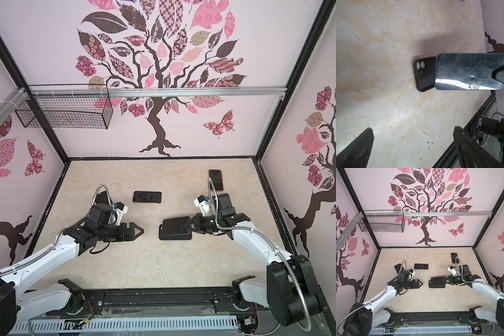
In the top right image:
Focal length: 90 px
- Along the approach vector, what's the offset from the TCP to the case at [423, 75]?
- About 148 millimetres
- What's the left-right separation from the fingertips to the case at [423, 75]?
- Right: 29 millimetres
